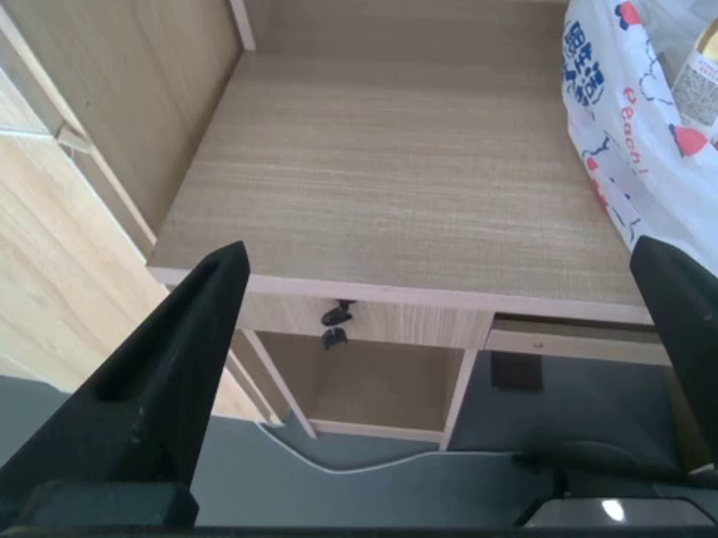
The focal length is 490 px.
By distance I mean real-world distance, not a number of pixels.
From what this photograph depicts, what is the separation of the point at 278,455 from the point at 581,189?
0.810 m

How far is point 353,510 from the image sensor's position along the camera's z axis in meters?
0.942

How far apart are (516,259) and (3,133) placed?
15.87 inches

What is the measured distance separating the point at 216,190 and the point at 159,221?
6.8 centimetres

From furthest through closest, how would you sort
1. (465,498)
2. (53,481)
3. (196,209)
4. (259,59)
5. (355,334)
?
(465,498) > (259,59) > (355,334) > (196,209) > (53,481)

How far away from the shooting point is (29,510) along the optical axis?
0.066m

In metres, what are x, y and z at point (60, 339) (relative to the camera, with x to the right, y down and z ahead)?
(-0.431, 0.104, 0.742)

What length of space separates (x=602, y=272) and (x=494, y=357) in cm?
71.1

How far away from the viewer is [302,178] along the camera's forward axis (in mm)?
476

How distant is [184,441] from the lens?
0.096 m

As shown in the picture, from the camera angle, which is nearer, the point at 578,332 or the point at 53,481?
the point at 53,481

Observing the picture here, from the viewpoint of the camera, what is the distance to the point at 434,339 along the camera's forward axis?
512mm

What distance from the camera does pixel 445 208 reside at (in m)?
0.448

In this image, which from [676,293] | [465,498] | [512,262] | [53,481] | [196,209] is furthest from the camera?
[465,498]

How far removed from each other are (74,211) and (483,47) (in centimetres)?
47.6

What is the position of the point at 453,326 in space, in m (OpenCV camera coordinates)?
(0.095, 0.057, 0.480)

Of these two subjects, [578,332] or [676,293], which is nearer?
[676,293]

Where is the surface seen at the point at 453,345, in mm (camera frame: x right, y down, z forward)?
(102, 82, 518)

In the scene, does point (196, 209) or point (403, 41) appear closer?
point (196, 209)

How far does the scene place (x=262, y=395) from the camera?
871 mm

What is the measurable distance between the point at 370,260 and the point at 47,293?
42.1 centimetres

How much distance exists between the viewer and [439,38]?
0.603 meters

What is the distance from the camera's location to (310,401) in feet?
2.979
